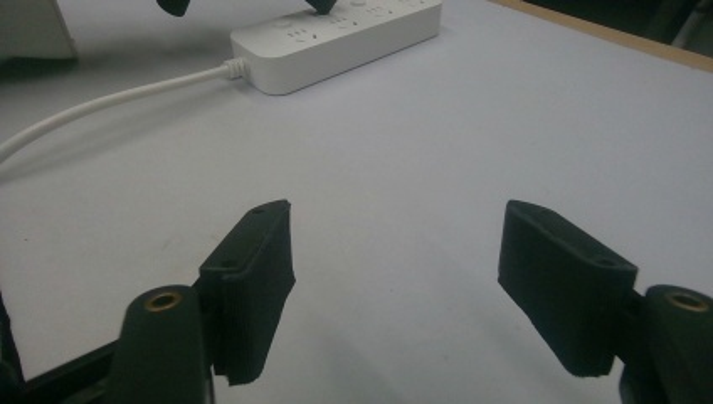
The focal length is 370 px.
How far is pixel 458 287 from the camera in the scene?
0.553 ft

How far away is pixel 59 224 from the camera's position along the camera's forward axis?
190 millimetres

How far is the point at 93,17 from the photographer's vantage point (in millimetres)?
387

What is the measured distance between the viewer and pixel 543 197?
0.684 ft

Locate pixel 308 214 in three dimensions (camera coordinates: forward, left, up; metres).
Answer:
(0.198, 0.025, -0.006)

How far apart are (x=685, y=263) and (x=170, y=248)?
0.253 meters

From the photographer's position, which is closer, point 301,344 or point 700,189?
point 301,344

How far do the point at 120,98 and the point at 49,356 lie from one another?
172 millimetres

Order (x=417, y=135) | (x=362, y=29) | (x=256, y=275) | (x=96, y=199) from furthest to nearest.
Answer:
(x=362, y=29) → (x=417, y=135) → (x=96, y=199) → (x=256, y=275)

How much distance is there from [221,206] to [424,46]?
0.251 m

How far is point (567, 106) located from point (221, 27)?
33.3 cm

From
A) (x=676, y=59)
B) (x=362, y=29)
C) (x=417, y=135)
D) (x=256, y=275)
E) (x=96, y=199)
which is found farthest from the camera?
(x=676, y=59)

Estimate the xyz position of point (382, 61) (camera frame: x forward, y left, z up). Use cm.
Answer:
(32.4, -2.5, 12.6)

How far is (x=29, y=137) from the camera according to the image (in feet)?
0.727

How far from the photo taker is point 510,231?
9.5cm

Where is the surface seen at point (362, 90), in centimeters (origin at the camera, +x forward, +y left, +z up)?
(28.9, -0.6, 8.9)

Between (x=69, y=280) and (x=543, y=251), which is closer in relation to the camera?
(x=543, y=251)

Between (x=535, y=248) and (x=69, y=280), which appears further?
(x=69, y=280)

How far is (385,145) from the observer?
241mm

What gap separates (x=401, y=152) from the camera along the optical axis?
236mm

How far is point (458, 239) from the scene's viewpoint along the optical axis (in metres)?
0.187

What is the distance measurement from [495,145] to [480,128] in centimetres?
2.0

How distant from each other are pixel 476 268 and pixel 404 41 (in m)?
0.240
